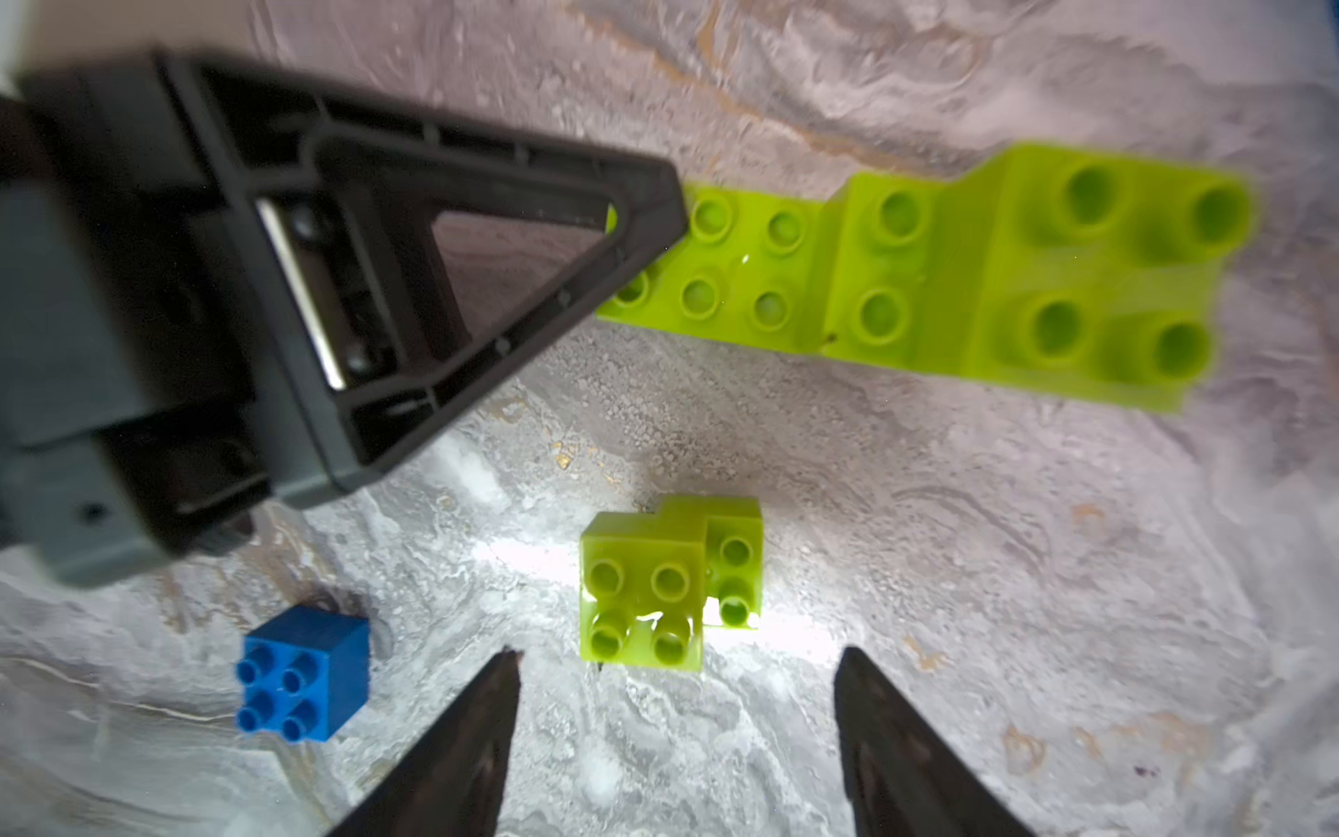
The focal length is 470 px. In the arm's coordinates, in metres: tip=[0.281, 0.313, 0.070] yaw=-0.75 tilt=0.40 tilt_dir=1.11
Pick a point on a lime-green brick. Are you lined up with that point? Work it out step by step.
Lime-green brick: at (676, 559)
Spot straight below the gripper: (682, 626)
Error right in the image ≈ -0.002 m
Error up in the image ≈ 0.015 m
Image right, in the arm's axes = (cos(yaw), sin(yaw)) = (cos(-0.75), sin(-0.75)) = (0.732, -0.682)
Image up, in the arm's axes = (-sin(yaw), cos(yaw)) = (0.682, 0.732)
Move = error right * image right + error up * image up = -0.002 * (0.732, -0.682) + 0.015 * (0.682, 0.732) = (0.009, 0.012) m
New position = tip + move = (0.281, 0.313) + (0.009, 0.012) = (0.290, 0.325) m
Length of the move = sqrt(0.009^2 + 0.012^2) = 0.015 m
Lined up (within 0.02 m)? 0.015 < 0.02, so yes
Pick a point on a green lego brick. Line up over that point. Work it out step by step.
Green lego brick: at (1034, 274)
Spot straight below the gripper: (682, 626)
Error right in the image ≈ 0.053 m
Error up in the image ≈ 0.071 m
Image right, in the arm's axes = (cos(yaw), sin(yaw)) = (cos(-0.75), sin(-0.75)) = (0.732, -0.682)
Image up, in the arm's axes = (-sin(yaw), cos(yaw)) = (0.682, 0.732)
Move = error right * image right + error up * image up = 0.053 * (0.732, -0.682) + 0.071 * (0.682, 0.732) = (0.087, 0.016) m
New position = tip + move = (0.281, 0.313) + (0.087, 0.016) = (0.368, 0.329) m
Length of the move = sqrt(0.087^2 + 0.016^2) = 0.088 m
Lined up to begin with (within 0.02 m)? 0.088 >= 0.02, so no
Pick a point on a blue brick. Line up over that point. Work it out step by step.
Blue brick: at (304, 655)
Spot straight below the gripper: (682, 626)
Error right in the image ≈ -0.128 m
Error up in the image ≈ -0.031 m
Image right, in the arm's axes = (cos(yaw), sin(yaw)) = (cos(-0.75), sin(-0.75)) = (0.732, -0.682)
Image up, in the arm's axes = (-sin(yaw), cos(yaw)) = (0.682, 0.732)
Move = error right * image right + error up * image up = -0.128 * (0.732, -0.682) + (-0.031) * (0.682, 0.732) = (-0.115, 0.065) m
New position = tip + move = (0.281, 0.313) + (-0.115, 0.065) = (0.166, 0.378) m
Length of the move = sqrt((-0.115)^2 + 0.065^2) = 0.132 m
Lined up to begin with (within 0.02 m)? 0.132 >= 0.02, so no
